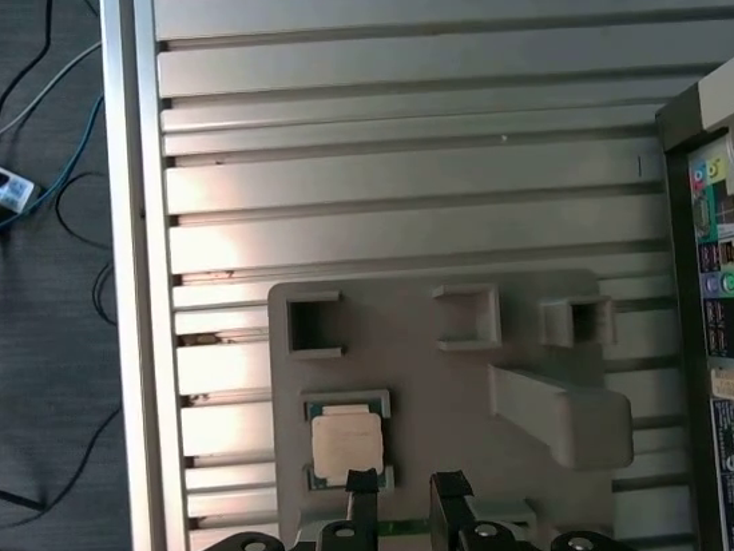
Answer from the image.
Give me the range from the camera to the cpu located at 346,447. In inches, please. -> around 12.7 in
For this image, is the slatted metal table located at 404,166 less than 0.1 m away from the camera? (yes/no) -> no
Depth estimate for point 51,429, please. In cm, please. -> around 114.6 cm
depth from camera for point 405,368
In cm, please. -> around 34.0 cm
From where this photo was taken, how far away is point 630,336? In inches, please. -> around 13.8 in
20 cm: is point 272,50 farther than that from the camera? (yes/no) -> yes
